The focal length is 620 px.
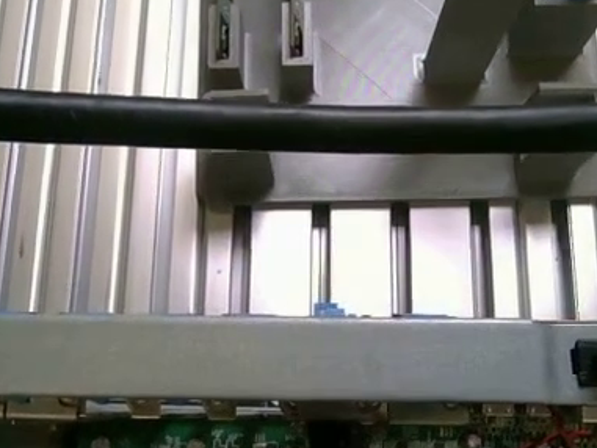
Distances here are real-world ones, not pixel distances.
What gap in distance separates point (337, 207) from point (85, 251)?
5.00 inches

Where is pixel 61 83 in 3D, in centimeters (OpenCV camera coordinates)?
(-12.6, -7.4, 33.2)

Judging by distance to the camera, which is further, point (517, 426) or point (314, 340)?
point (517, 426)

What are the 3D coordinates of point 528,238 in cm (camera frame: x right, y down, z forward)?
(11.4, 0.8, 30.8)

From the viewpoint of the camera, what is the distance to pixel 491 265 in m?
0.304

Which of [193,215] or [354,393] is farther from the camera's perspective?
[193,215]

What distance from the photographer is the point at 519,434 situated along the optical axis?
25.8 centimetres

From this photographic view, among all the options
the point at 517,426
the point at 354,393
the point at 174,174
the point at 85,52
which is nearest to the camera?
the point at 354,393

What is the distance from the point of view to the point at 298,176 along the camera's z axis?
31.2 centimetres

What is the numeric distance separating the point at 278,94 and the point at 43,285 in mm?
150

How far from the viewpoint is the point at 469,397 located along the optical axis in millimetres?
118

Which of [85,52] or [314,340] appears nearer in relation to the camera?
[314,340]

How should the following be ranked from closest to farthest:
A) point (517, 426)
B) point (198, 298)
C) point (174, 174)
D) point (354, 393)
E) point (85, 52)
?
point (354, 393) < point (517, 426) < point (198, 298) < point (174, 174) < point (85, 52)

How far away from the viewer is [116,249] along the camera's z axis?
0.303 m

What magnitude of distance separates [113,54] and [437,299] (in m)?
0.213

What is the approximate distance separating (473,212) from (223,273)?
0.129m

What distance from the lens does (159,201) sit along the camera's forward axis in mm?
312

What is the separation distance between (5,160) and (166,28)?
4.35 inches

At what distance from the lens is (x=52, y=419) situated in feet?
0.529

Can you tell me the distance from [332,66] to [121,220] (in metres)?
0.134

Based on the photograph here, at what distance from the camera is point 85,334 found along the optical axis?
121 millimetres

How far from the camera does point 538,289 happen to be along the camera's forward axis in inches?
11.80

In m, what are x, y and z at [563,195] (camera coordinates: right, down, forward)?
(0.132, -0.014, 0.311)
